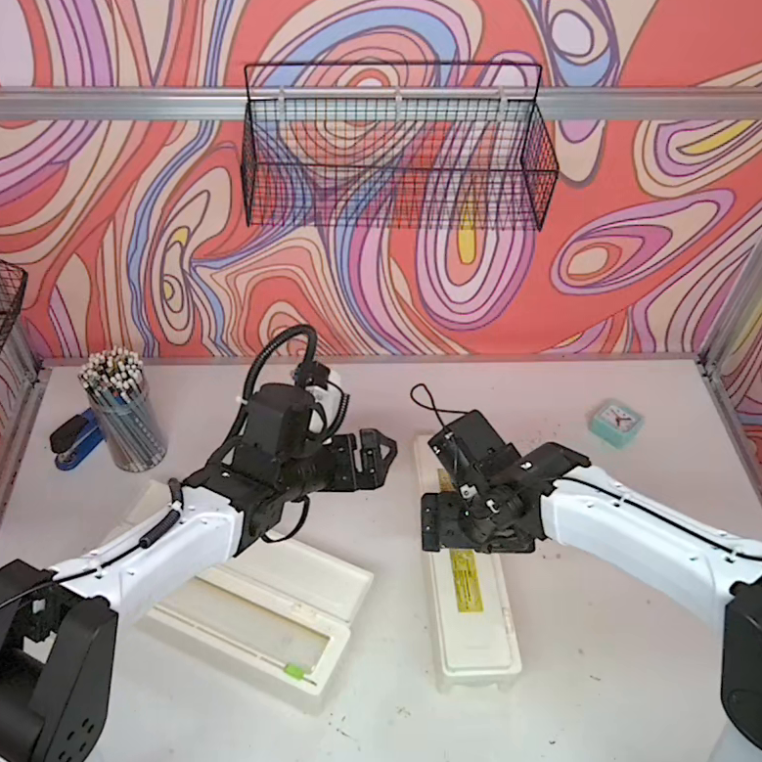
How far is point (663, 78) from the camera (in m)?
0.919
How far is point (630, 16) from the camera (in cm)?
86.1
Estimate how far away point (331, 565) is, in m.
0.897
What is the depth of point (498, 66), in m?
0.908
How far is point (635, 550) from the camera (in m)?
0.552
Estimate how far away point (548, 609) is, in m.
0.930
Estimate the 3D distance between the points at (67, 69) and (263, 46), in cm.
24.9
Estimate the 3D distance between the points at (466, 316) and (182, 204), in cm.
49.0
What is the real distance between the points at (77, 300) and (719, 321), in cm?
107.2
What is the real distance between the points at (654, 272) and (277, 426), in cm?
76.7
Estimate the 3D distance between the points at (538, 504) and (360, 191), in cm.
59.6
